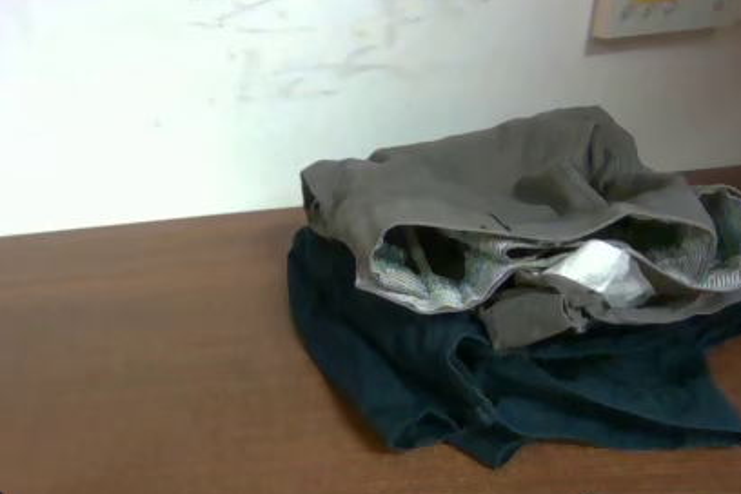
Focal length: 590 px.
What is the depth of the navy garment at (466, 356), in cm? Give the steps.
Actual size ≈ 25.6 cm
Endpoints: (298, 331), (723, 396)
Size in pixels = √((723 - 298)² + (396 - 331)²) = 430 px
Distance from the camera = focal length · actual size / size in pixels = 590 · 25.6 / 430 = 35.1 cm
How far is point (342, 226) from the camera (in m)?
0.35
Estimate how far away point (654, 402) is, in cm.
32.4
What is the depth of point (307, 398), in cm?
36.7
